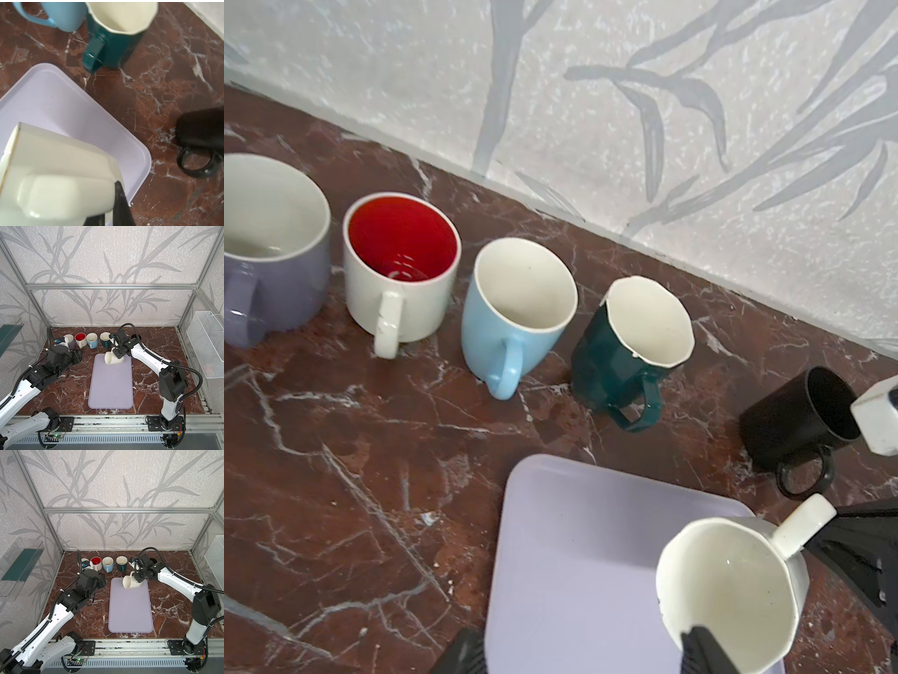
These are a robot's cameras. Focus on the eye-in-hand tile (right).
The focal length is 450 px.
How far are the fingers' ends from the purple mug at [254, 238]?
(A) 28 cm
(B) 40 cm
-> (B) 40 cm
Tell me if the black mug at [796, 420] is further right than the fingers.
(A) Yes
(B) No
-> (A) Yes
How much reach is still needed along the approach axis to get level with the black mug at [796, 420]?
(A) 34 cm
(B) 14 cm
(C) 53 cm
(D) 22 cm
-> (A) 34 cm
